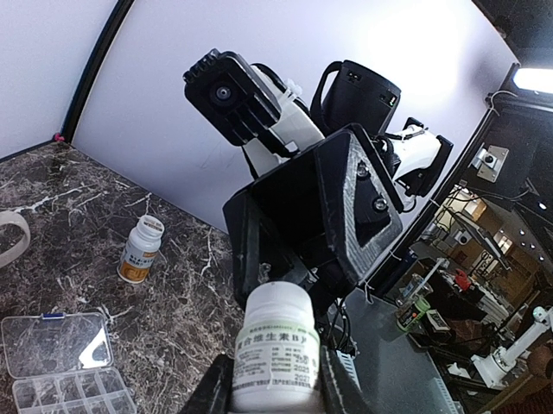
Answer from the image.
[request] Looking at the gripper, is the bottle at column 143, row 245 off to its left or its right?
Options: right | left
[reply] left
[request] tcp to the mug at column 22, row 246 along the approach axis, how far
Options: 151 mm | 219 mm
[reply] 151 mm
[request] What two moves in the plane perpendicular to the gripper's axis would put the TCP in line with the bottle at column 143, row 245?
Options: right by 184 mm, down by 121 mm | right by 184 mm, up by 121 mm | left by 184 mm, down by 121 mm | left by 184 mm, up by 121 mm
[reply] left by 184 mm, down by 121 mm
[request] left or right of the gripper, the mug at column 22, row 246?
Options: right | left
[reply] left
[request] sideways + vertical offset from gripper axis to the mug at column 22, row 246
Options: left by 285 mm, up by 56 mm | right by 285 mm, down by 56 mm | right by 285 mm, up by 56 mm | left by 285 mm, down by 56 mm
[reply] left by 285 mm, down by 56 mm
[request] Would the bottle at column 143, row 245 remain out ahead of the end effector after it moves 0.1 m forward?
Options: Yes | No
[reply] Yes
